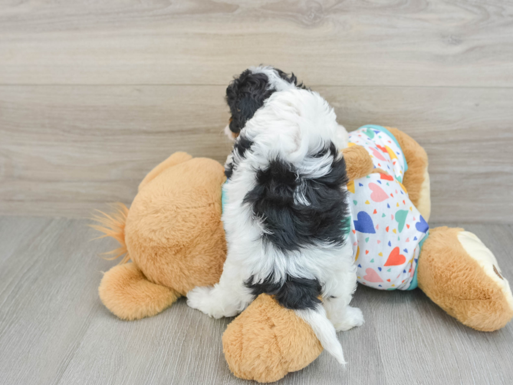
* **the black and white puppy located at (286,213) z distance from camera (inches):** 18.1
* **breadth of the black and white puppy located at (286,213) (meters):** 0.117
